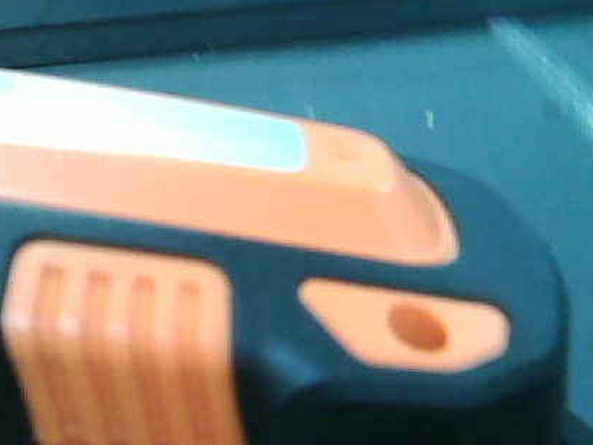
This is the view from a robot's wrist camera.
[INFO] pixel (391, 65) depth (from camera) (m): 0.642
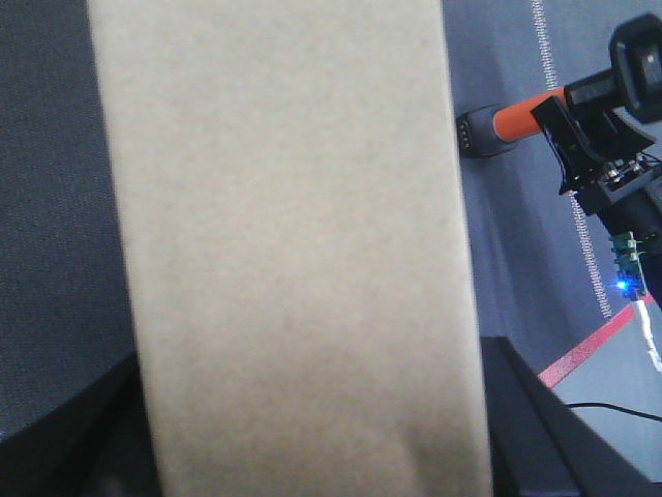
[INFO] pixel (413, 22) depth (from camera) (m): 0.074
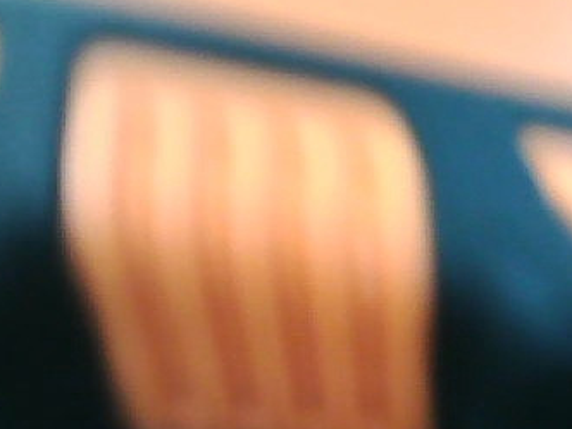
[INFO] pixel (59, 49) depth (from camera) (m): 0.047
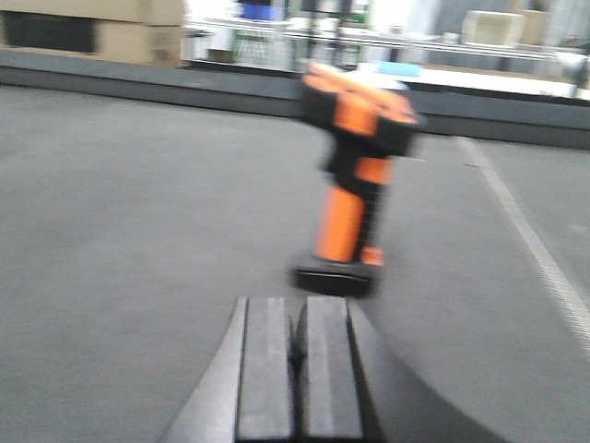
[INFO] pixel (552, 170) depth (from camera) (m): 0.749
